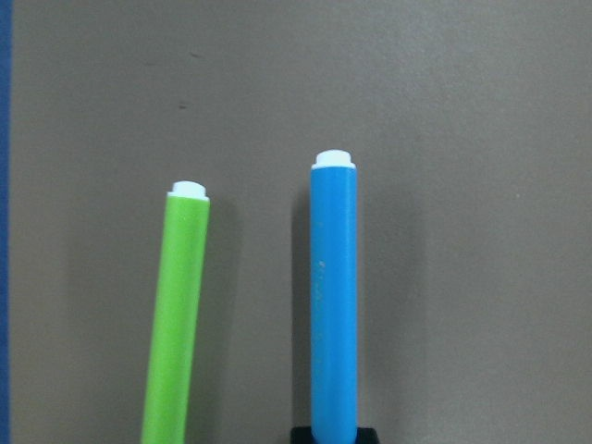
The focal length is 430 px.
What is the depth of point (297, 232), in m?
0.169
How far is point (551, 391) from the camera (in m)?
0.166
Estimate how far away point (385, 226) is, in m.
0.169
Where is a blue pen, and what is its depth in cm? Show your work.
Location: (334, 370)
Edge pixels: (311, 296), (355, 296)
Size in pixels = 355 − 311 = 44 px
True size ≈ 1.4 cm
Distance = focal length × true size / size in pixels = 430 × 1.4 / 44 = 13.7 cm
